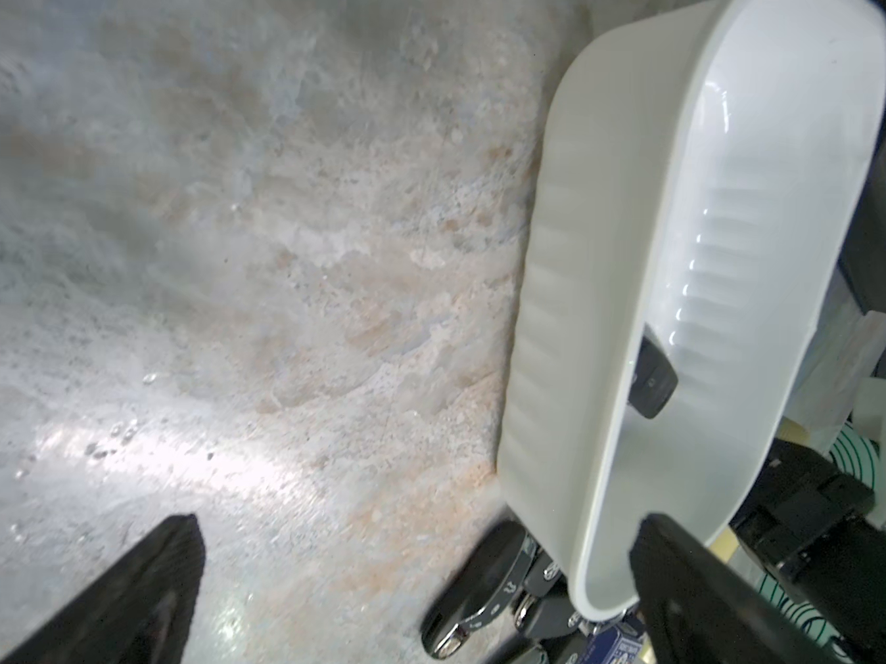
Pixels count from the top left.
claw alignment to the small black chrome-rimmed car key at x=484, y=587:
0.037 m to the right / 0.151 m down
